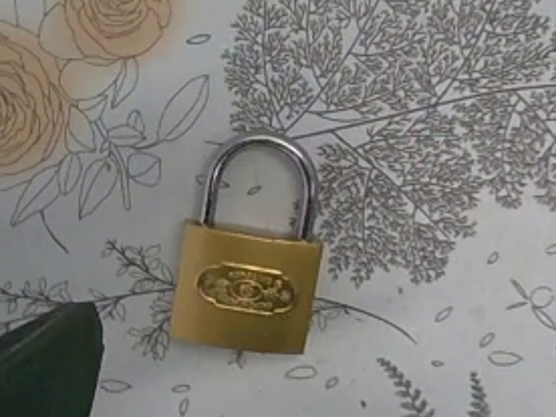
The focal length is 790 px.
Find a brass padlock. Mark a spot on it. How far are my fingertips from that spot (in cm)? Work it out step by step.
Where the fingertips would meet: pixel (327, 326), depth: about 14.9 cm
Brass padlock: pixel (244, 285), depth: about 20.6 cm
Ahead = object depth - fingertip depth = 20.6 - 14.9 = 5.7 cm
Right of the fingertips: about -2.2 cm
Down from the fingertips: about -0.4 cm
Total distance = sqrt(ahead^2 + right^2 + down^2) = sqrt(5.7^2 + (-2.2)^2 + (-0.4)^2) = 6.1 cm
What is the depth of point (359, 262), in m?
0.221
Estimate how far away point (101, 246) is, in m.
0.210
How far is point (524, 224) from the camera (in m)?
0.225
